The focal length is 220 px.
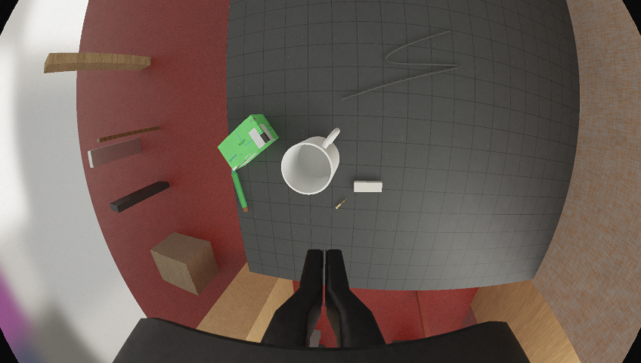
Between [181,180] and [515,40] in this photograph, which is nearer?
[515,40]

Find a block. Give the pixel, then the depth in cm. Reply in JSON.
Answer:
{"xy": [367, 186], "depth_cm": 44.4}

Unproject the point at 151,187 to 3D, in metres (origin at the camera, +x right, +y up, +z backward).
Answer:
(-1.547, -0.052, -1.591)

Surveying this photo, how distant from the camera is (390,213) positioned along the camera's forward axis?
1.526 feet

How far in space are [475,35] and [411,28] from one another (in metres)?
0.149

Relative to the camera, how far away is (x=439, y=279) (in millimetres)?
493

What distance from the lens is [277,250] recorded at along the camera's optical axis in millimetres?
558

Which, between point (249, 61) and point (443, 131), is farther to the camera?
point (249, 61)

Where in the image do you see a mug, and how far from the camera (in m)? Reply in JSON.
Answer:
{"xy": [311, 164], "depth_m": 0.462}

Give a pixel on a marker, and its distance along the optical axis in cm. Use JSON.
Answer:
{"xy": [239, 191], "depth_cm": 50.9}

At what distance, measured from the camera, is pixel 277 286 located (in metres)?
1.422

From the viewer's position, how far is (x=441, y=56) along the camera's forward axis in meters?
0.342

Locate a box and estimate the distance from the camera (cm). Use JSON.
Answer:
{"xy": [247, 141], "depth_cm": 41.9}

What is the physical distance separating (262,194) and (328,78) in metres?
0.304

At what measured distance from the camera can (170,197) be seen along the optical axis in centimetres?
180.0

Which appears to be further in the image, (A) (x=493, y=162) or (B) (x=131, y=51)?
(B) (x=131, y=51)

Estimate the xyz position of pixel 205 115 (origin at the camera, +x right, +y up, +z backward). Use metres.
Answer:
(-0.872, 0.504, -1.460)

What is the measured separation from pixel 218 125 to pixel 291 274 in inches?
51.18

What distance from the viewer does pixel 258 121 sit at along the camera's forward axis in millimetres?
415

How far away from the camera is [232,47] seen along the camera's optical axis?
0.416 meters

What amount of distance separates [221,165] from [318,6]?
1.443 m
